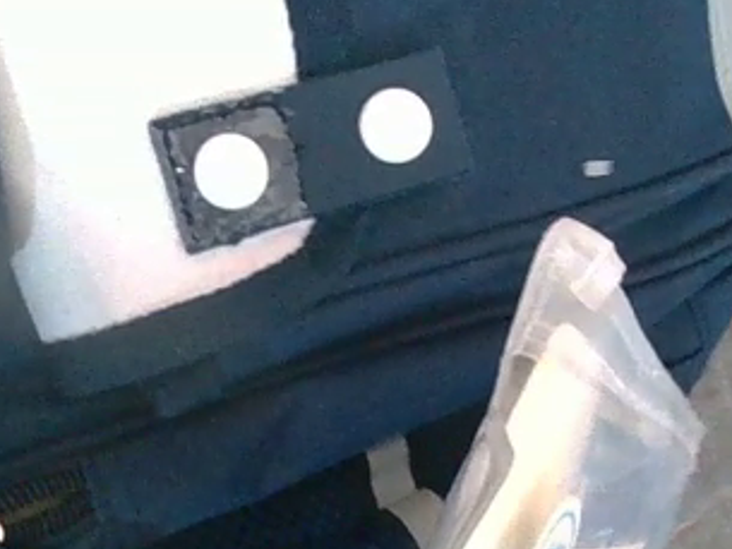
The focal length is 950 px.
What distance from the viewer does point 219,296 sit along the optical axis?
0.580ft

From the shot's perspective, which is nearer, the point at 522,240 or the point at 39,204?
the point at 39,204

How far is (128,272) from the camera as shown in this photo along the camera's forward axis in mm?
172

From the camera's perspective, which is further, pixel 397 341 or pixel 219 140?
pixel 397 341

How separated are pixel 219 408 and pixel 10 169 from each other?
57 mm

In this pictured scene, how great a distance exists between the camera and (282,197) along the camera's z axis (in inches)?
7.09

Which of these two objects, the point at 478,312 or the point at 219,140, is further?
the point at 478,312

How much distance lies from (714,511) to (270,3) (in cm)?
24.4

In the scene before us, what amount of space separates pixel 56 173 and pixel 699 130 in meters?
0.135

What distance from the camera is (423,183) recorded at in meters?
0.188

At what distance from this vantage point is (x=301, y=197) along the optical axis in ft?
0.596

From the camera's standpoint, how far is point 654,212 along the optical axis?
211 mm

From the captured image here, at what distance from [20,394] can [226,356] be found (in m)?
0.038

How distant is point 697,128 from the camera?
0.689 feet

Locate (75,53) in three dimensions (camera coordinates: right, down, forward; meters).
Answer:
(-0.050, -0.038, 0.168)

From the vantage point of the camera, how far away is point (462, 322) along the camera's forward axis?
20.3 centimetres

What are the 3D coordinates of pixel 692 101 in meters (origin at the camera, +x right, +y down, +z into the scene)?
(0.071, -0.037, 0.209)

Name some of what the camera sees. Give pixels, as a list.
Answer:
- clear ruler packet (558, 485)
